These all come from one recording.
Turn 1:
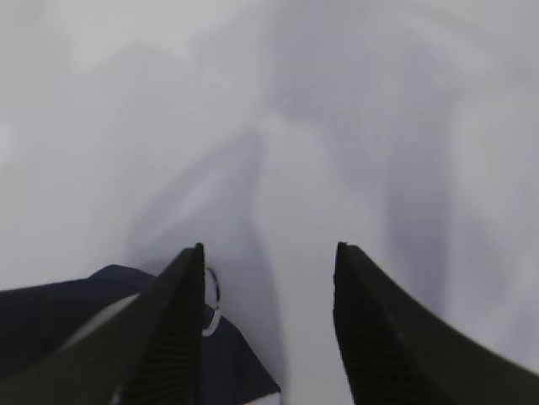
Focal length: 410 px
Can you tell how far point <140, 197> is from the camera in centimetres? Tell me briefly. 29.1 centimeters.
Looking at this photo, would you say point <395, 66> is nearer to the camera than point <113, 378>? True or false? False
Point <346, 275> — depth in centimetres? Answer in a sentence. I'd estimate 10.4 centimeters.
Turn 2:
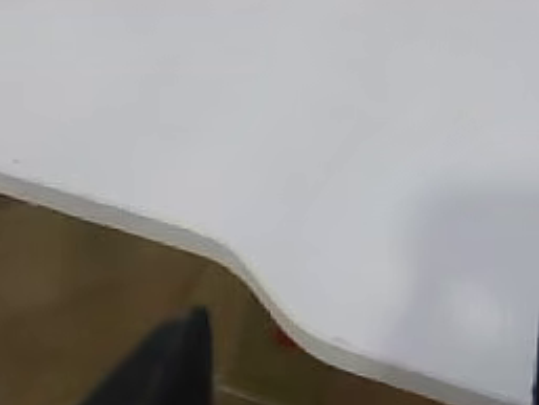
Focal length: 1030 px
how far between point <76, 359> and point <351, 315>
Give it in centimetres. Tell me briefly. About 92.6 centimeters.
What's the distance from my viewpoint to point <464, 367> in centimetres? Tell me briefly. Close to 33.0 centimeters.
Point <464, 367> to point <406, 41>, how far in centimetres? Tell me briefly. Roughly 14.5 centimeters in a straight line.
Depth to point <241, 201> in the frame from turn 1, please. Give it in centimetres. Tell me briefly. 27.6 centimeters, roughly.
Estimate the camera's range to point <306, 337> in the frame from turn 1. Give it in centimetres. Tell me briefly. Estimated at 25.3 centimeters.
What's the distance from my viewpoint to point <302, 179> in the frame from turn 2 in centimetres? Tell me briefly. Close to 37.9 centimeters.
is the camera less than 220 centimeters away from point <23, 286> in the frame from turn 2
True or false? True
